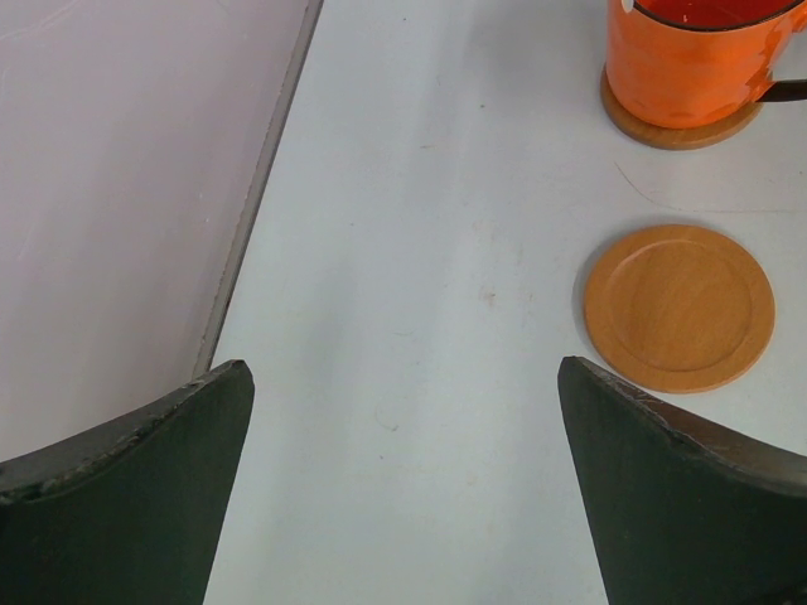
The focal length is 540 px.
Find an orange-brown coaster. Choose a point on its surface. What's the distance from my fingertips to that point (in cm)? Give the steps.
Where the fingertips would meet: pixel (402, 373), depth ≈ 14.9 cm
Orange-brown coaster: pixel (677, 299), depth ≈ 27.7 cm
Ahead = object depth - fingertip depth = 27.7 - 14.9 = 12.8 cm
Right of the fingertips ≈ 13.9 cm
Down from the fingertips ≈ -2.1 cm
Distance = sqrt(ahead^2 + right^2 + down^2) = sqrt(12.8^2 + 13.9^2 + (-2.1)^2) = 19.0 cm
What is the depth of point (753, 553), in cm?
6.6
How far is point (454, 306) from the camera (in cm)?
31.5
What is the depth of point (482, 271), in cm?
31.6
